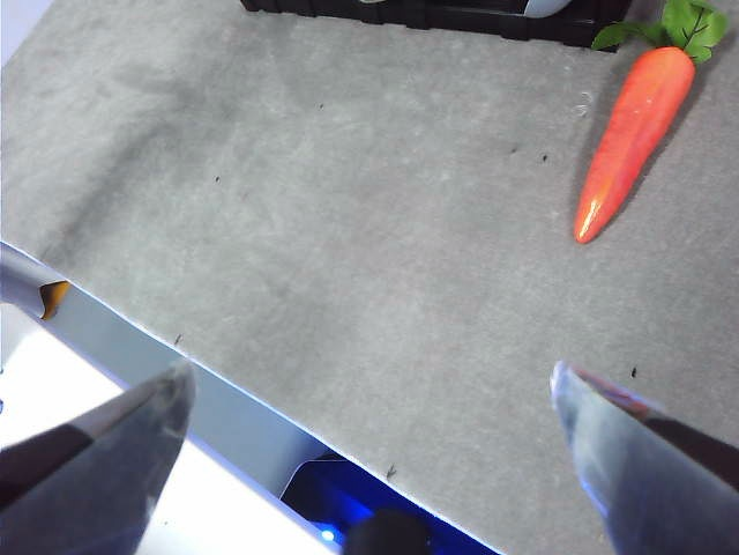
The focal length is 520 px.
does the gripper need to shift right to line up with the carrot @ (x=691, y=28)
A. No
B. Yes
B.
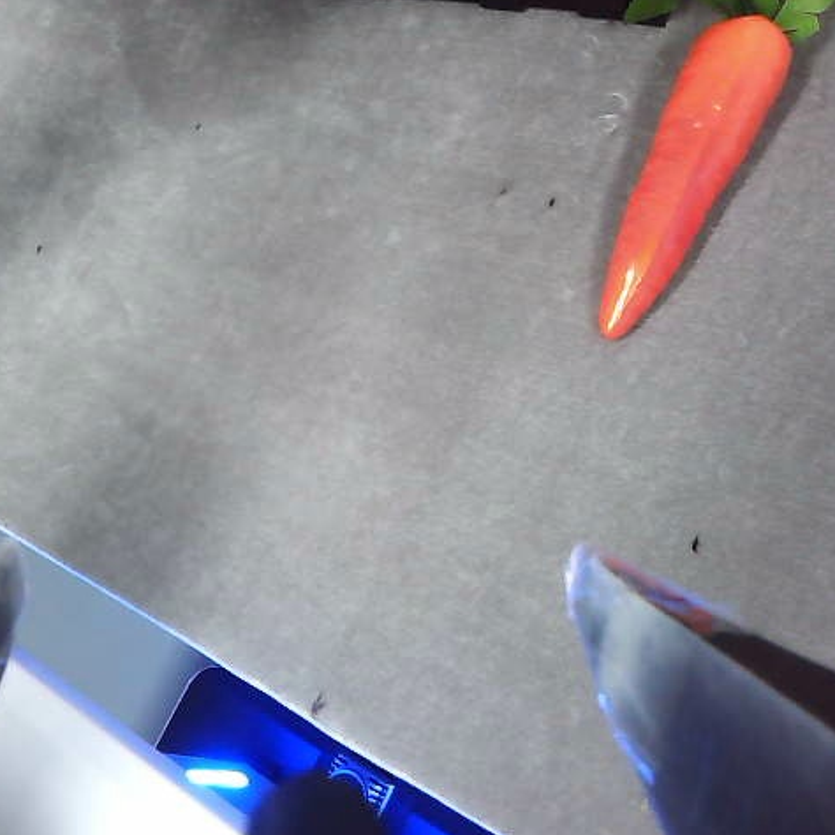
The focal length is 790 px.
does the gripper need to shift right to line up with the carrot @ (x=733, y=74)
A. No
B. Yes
B.
